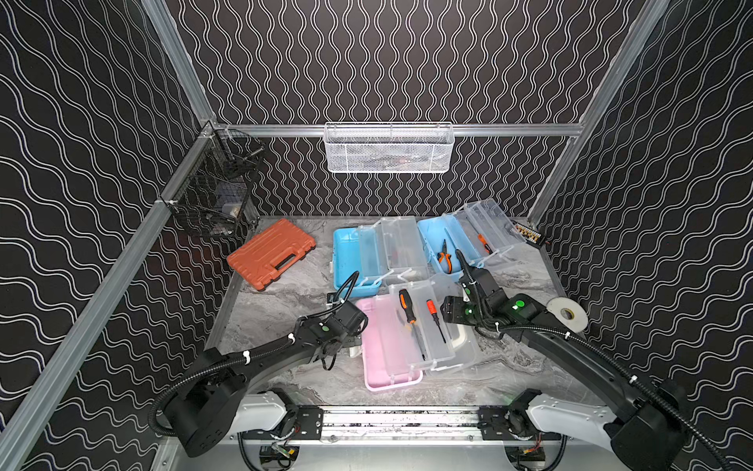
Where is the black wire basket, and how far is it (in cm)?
(216, 186), 96.8 cm
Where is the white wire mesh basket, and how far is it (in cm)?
(376, 144), 60.8 cm
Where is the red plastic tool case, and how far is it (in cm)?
(262, 260), 102.8 cm
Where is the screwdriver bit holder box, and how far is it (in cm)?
(533, 236), 113.6 cm
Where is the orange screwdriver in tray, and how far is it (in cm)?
(480, 237), 103.5 cm
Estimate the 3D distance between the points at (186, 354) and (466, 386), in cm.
80.3
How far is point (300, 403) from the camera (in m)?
0.793
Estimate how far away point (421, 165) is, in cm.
91.6
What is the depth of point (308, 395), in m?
0.808
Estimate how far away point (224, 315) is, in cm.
99.3
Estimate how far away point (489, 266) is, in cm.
103.0
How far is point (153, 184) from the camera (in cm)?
71.0
